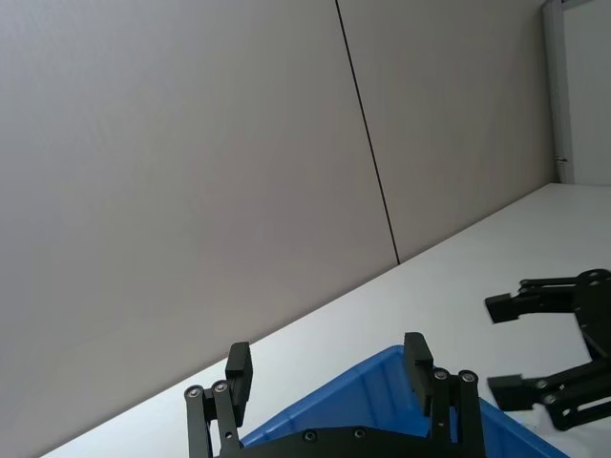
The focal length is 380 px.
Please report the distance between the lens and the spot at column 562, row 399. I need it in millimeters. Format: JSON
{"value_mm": 182}
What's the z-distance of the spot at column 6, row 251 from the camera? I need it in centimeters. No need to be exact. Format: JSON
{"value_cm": 42}
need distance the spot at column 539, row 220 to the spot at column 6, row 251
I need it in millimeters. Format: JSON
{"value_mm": 791}
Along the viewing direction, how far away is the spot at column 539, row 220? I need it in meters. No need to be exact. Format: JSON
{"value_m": 0.66}
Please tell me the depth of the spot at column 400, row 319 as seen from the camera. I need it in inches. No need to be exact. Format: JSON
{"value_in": 20}
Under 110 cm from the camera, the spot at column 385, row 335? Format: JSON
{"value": true}
